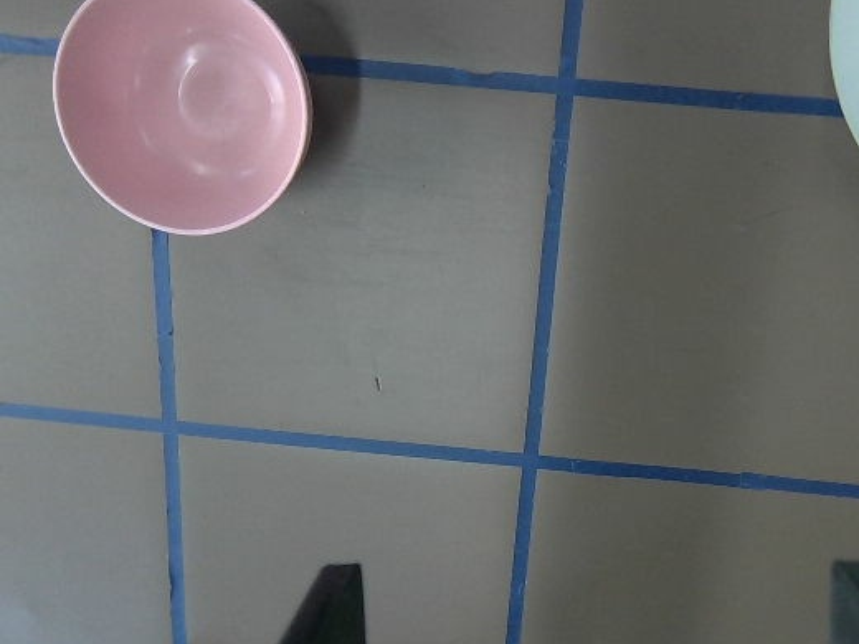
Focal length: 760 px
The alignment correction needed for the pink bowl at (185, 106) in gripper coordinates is 21 centimeters left and 14 centimeters up.
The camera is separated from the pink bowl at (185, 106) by 44 centimeters.
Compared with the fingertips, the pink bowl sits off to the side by 21 centimeters left.
